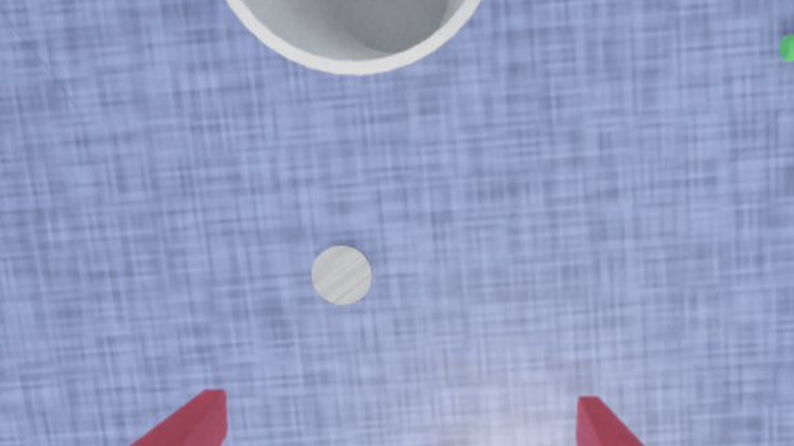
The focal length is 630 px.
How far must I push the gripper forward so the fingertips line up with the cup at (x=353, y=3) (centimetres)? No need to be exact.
11
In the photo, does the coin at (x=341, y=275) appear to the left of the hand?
yep
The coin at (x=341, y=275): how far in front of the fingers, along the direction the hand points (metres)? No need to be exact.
0.11
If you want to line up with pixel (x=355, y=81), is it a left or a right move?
left
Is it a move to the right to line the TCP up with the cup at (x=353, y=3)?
nope
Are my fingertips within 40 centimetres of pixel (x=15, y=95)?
yep
